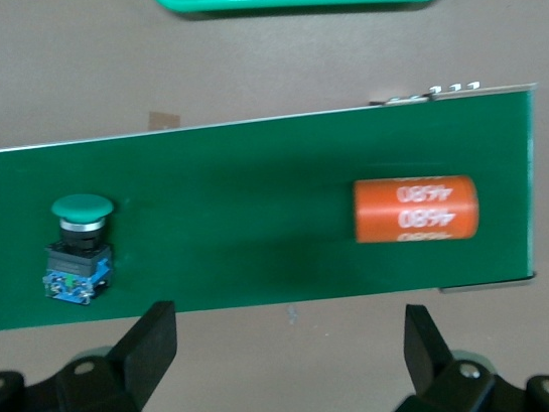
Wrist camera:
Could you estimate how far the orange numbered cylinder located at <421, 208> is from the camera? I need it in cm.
That's 26.5 centimetres.
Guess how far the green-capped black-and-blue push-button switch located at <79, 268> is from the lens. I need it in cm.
That's 29.4 centimetres.
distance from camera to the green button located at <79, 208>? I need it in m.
0.294 metres, roughly.
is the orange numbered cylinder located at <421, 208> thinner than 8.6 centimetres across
yes
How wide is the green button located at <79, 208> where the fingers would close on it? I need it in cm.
About 2.2 centimetres, judging by the image.
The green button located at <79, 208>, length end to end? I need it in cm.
Estimated 4.5 centimetres.
